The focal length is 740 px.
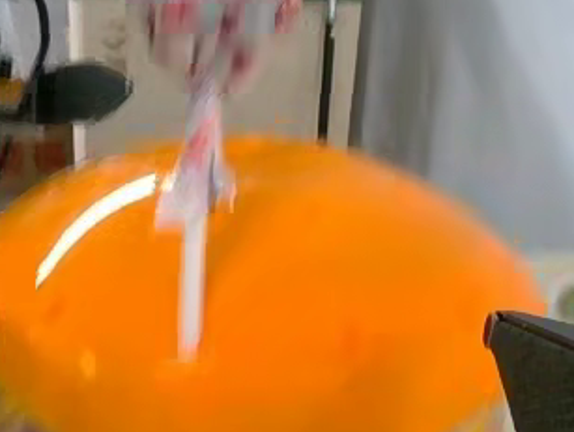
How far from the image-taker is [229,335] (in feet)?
0.450

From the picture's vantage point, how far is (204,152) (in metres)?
0.127

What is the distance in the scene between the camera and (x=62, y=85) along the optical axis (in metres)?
0.369

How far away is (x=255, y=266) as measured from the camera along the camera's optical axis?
0.148 metres

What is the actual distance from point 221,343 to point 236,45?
5.3cm

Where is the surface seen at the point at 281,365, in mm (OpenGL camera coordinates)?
(-1, -28, -137)

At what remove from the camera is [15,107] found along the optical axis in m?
0.356

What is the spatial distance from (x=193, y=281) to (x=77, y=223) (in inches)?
1.87

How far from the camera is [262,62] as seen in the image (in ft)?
0.424

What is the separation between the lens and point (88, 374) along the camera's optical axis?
0.445ft

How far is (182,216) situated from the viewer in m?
0.127

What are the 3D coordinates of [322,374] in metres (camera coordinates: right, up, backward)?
(0.006, -0.030, -0.139)

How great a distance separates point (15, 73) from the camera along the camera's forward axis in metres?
0.356

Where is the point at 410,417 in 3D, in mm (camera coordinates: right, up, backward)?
(24, -40, -147)

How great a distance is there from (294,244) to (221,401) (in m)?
0.037
